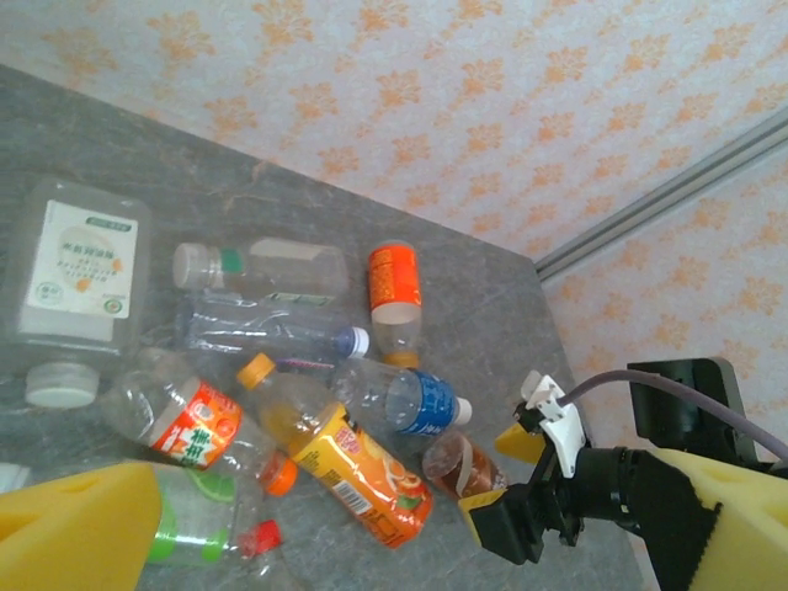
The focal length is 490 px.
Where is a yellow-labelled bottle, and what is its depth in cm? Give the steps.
Pixel: (310, 425)
Opposite edges: (248, 364), (419, 530)
Span in the image = sqrt((419 - 248)^2 + (530 - 364)^2) = 238 px
True span ≈ 20.1 cm
Distance = focal length * true span / span in the image = 490 * 20.1 / 238 = 41.4 cm
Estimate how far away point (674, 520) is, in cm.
7.9
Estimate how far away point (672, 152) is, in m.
0.706
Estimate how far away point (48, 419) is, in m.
0.331
